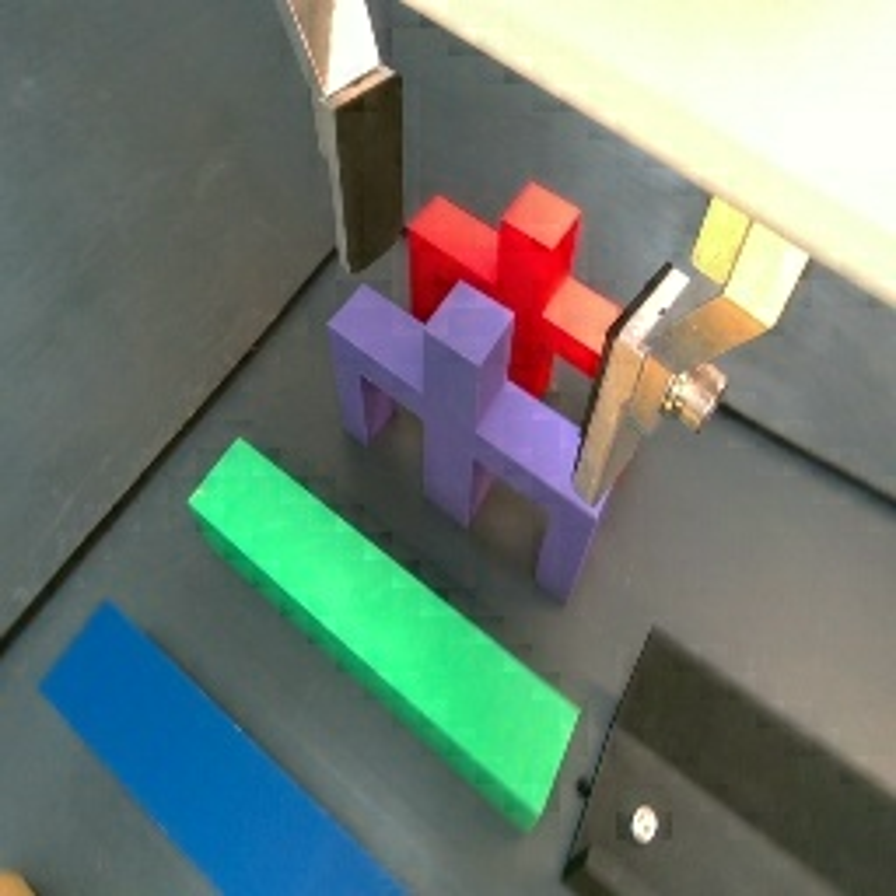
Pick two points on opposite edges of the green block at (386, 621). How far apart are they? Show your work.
Actual span ≈ 19.8 cm
Edges: (213, 466), (554, 773)
Span in the image = √((554 − 213)² + (773 − 466)²) = 459 px
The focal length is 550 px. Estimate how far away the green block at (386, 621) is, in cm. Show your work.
Distance = focal length × actual span / span in the image = 550 × 19.8 / 459 = 23.7 cm
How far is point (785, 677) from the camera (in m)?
0.275
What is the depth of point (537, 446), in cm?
25.3
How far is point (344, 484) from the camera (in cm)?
32.4
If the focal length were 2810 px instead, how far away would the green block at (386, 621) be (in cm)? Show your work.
Distance = focal length × actual span / span in the image = 2810 × 19.8 / 459 = 121.2 cm
